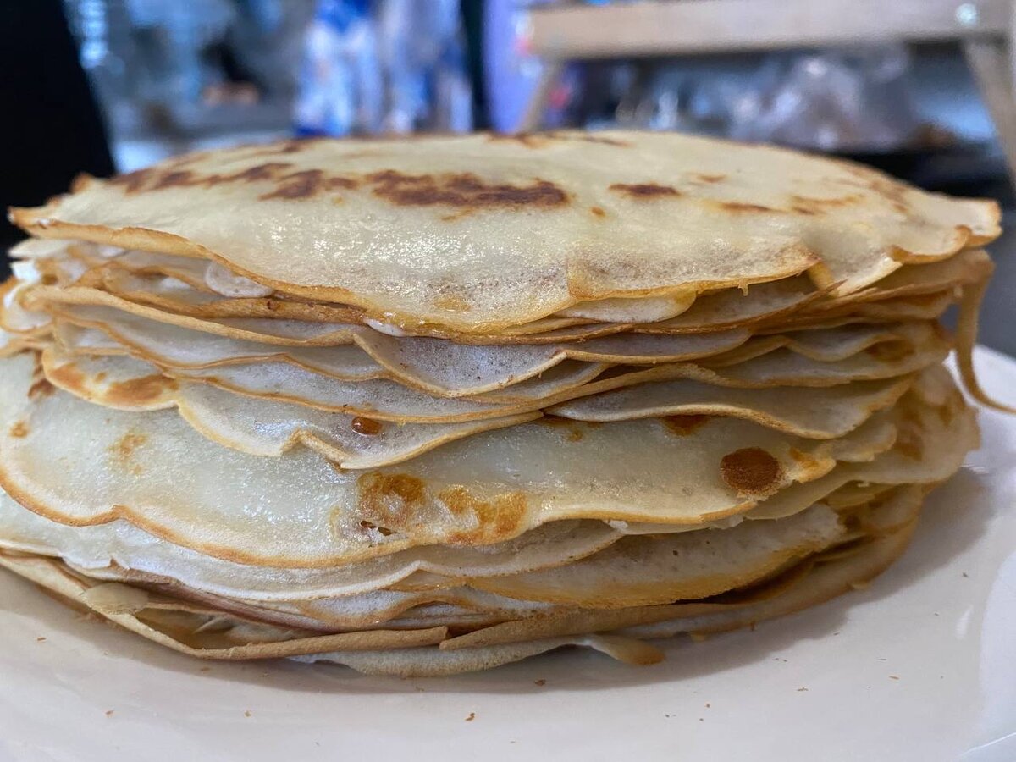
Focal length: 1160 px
| Euclidean the spot at pixel (317, 228)–the top crepe at pixel (517, 218) | 40 mm. |
| Euclidean the spot at pixel (253, 413)–the spot at pixel (554, 593) | 70 mm. |
| the top crepe at pixel (517, 218) z-depth | 236 mm. |
| depth at the spot at pixel (317, 228) | 232 mm. |
